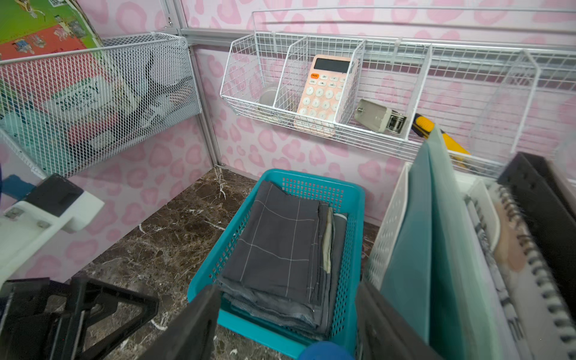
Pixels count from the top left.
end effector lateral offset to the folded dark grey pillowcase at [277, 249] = Left 2 centimeters
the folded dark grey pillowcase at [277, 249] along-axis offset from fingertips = 25 centimeters
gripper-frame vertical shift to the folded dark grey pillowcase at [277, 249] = Down 21 centimeters
